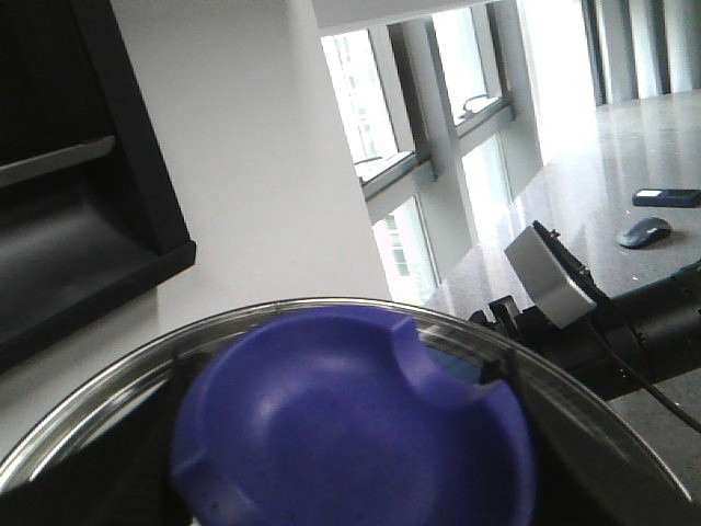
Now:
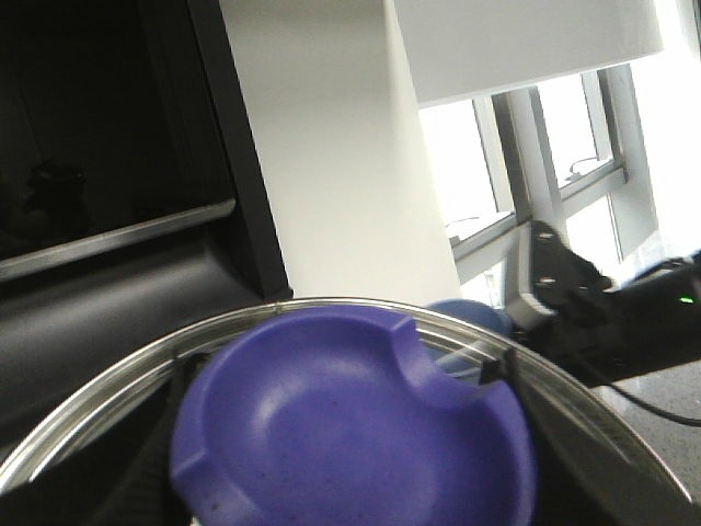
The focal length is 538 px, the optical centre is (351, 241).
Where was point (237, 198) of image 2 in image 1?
[116, 134]
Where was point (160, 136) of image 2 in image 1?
[8, 58]
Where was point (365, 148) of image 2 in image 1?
[265, 78]
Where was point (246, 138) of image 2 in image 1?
[123, 60]
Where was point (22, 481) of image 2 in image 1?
on the gripper
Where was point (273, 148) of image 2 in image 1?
[157, 75]
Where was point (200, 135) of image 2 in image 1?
[62, 56]
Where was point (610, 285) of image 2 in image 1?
moved
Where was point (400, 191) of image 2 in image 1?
[306, 127]
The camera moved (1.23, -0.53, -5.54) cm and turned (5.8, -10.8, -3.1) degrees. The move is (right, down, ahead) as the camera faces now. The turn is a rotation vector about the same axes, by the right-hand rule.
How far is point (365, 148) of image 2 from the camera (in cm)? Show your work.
Match in image 1: (265, 78)
Lens distortion: small
Corrected for the turn = (265, 78) rotated by (-5.8, 10.8, 3.1) degrees = (375, 136)
Disparity in y = 136 − 148 = -12 px
Pixels from centre = 136 − 241 = -105 px
Depth = (focal length × move down − pixels from centre × move ahead) / disparity = (538 × (-0.53) − (-105) × (-5.54)) / (-12) = (-285.14 − 581.7) / (-12) = -866.84 / (-12) = 72.2 cm
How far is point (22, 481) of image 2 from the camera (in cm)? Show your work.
Match in image 1: it moves with the camera, so can't triangulate
Depth by eye ≈ 6.5 cm
